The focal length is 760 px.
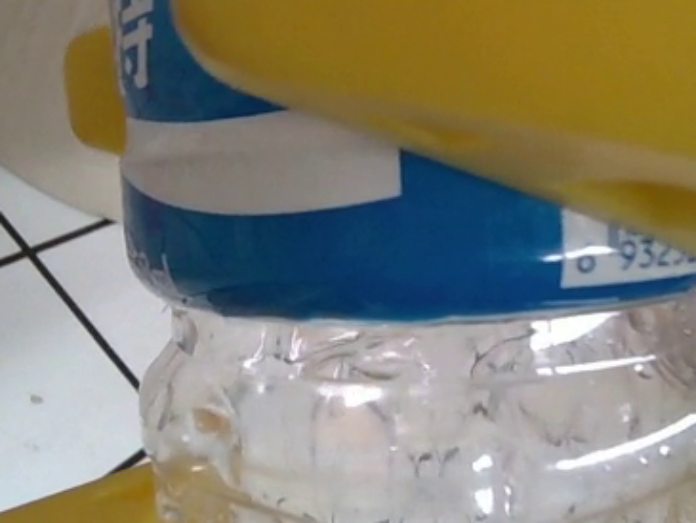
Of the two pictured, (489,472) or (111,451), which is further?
(111,451)

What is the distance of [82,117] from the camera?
0.357 feet

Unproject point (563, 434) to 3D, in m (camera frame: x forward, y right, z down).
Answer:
(0.063, 0.018, 0.015)

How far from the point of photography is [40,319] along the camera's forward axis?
0.330m

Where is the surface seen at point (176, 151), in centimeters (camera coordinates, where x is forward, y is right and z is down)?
(6.3, -1.4, -0.9)

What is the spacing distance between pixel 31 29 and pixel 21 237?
3.63 inches

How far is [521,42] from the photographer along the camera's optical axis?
0.031 m

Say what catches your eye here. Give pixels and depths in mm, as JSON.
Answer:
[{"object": "blue-labelled bottle", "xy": [428, 485], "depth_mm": 63}]

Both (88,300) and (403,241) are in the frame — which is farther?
(88,300)

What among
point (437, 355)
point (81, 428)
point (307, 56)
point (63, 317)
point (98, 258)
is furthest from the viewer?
point (98, 258)

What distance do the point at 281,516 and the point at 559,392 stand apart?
2.6 cm

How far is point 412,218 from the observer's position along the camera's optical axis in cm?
5.4

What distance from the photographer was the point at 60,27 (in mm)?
298

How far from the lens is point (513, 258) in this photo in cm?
5.4

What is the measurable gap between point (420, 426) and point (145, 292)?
0.318 metres

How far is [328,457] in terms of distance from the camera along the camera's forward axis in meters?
0.064

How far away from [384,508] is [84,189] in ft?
1.064

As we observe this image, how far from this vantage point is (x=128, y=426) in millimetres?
324
